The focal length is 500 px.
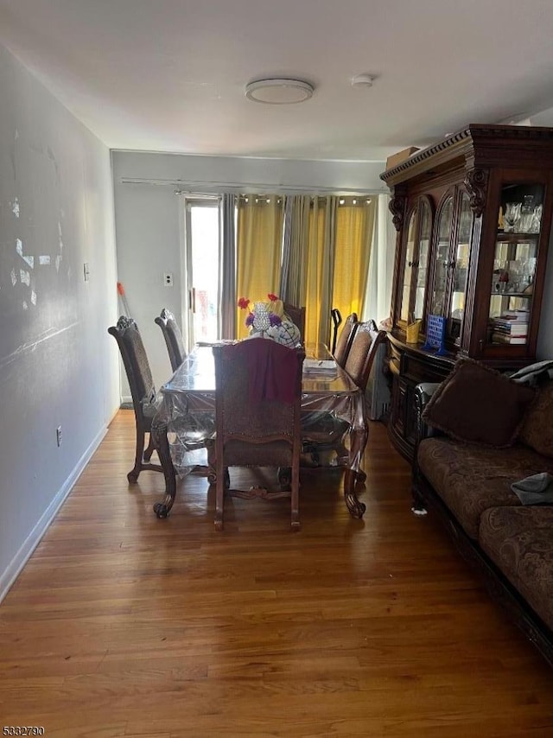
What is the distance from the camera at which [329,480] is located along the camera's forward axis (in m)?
3.41

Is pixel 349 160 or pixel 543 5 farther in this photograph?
pixel 349 160

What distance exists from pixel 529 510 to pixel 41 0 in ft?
8.82

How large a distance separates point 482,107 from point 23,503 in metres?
3.39

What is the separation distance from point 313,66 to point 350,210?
2531 millimetres

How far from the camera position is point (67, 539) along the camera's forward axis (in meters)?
2.63

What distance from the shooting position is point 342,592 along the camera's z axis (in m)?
2.25

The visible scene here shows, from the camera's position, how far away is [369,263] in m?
5.04

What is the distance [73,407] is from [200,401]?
109cm

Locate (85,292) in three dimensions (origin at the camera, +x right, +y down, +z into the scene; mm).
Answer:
(-1396, -560, 3670)

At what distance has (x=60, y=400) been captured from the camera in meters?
3.01

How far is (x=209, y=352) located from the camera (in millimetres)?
3771

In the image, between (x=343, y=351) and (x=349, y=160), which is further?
(x=349, y=160)

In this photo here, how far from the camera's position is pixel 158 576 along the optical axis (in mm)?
2332

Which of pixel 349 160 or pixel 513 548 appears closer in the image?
pixel 513 548

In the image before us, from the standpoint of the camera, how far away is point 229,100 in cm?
297

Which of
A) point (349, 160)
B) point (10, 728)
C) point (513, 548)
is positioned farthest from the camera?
point (349, 160)

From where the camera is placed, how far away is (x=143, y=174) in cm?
469

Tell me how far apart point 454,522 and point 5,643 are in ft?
6.47

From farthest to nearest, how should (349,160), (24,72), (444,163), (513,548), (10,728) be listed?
(349,160) > (444,163) > (24,72) > (513,548) > (10,728)

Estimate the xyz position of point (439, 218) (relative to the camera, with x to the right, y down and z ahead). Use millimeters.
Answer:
(1186, -1098, 3646)

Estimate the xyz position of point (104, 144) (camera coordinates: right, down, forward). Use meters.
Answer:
(-1.48, -1.93, 4.32)

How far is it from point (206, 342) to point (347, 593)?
2.49m
